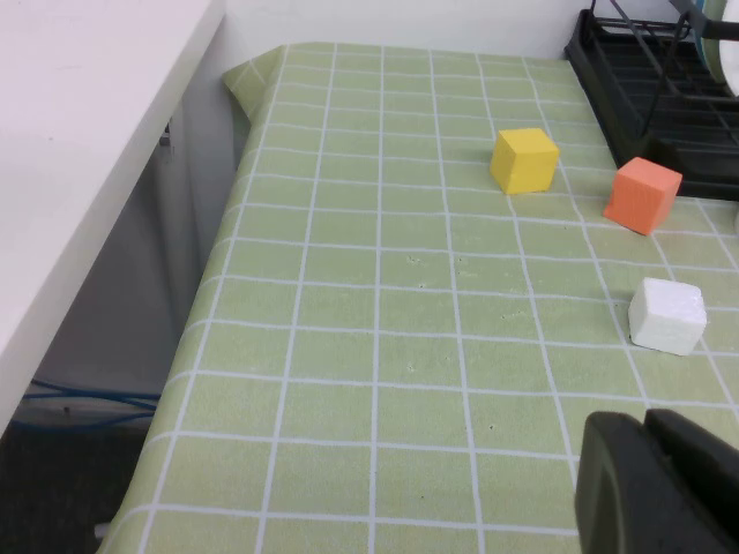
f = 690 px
width (the orange cube located at column 644, row 187) (millimetres) ... 42
the yellow cube located at column 524, row 156 real width (millimetres) ... 50
the orange cube located at column 644, row 187 depth estimate (millimetres) ... 495
